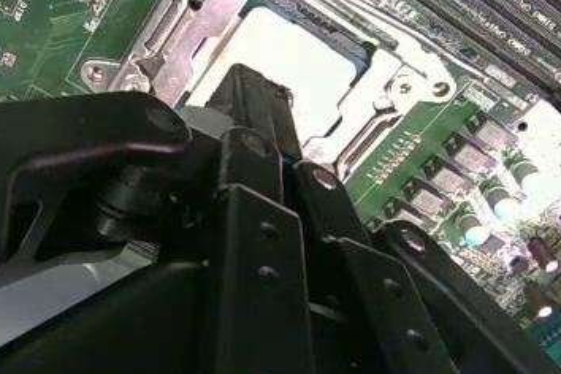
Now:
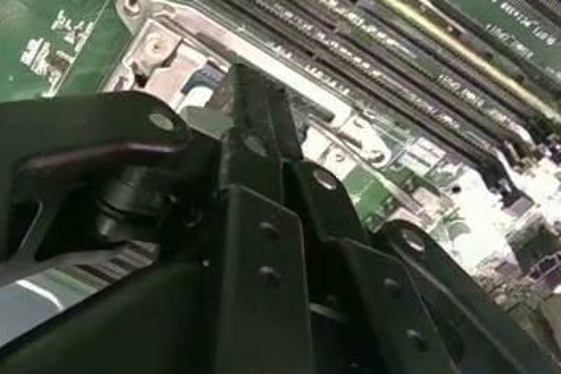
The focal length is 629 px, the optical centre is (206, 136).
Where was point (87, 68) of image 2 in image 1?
out of view
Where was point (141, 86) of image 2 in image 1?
[195, 11]
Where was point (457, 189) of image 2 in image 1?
[523, 126]
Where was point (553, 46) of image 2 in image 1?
out of view
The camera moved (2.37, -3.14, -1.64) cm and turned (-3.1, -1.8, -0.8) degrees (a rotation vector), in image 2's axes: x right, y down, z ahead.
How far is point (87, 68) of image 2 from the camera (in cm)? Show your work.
In image 1: out of view, so can't triangulate
Depth ≈ 20.4 cm
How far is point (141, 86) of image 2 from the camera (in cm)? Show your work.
In image 1: (195, 11)
Lens distortion: small
Corrected for the turn = (195, 11) rotated by (3.1, 1.8, 0.8) degrees = (217, -25)
Disparity in y = -25 - 86 = -111 px
Pixels from centre = -25 - 136 = -161 px
Depth = (focal length · move down - pixels from centre · move ahead) / disparity = (629 · (-3.14) - (-161) · (-1.64)) / (-111) = (-1975.06 - 264.04) / (-111) = -2239.1 / (-111) = 20.2 cm
